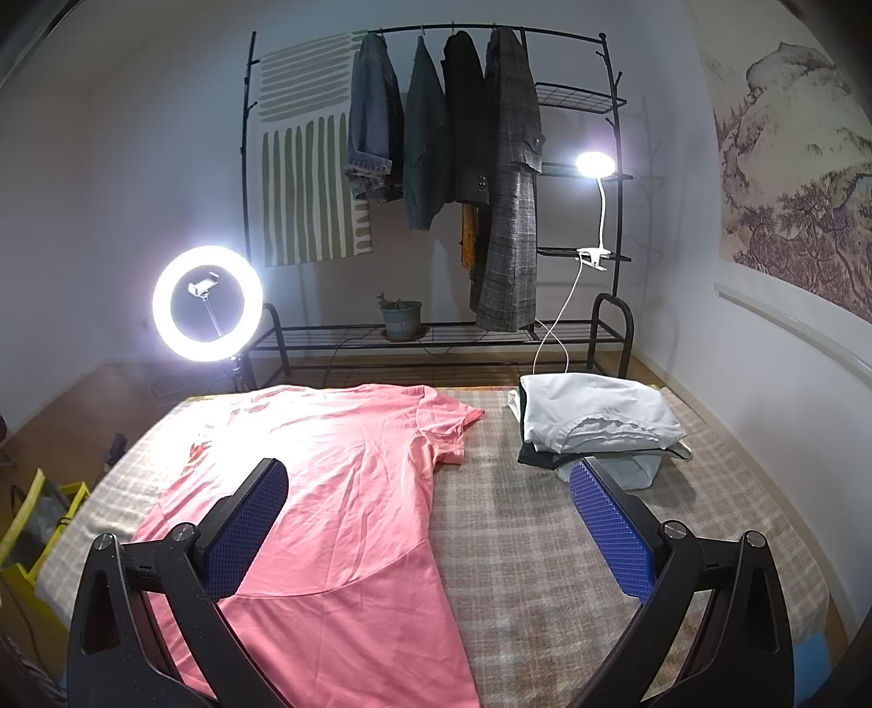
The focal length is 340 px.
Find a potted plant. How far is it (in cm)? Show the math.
Position in the image: (401, 316)
Edges: (398, 340), (399, 299)
Size in the image = √((399 - 398)² + (340 - 299)²) = 41 px
True size ≈ 14.7 cm
Depth = focal length × true size / size in the image = 340 × 14.7 / 41 = 121.9 cm
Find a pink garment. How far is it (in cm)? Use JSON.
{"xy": [340, 610], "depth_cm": 25.1}
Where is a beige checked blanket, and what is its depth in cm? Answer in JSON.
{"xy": [540, 608], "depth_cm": 24.7}
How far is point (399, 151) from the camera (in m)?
0.79
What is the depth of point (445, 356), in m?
1.56
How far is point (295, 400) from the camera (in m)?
0.65
